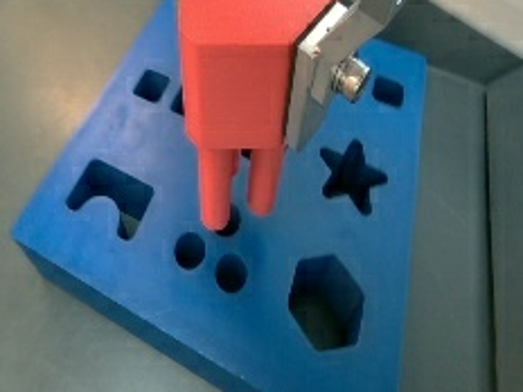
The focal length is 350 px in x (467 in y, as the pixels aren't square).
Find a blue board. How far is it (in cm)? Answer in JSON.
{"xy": [271, 318], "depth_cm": 19.1}
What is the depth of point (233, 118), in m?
0.126
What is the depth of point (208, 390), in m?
0.220
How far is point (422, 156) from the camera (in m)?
0.304
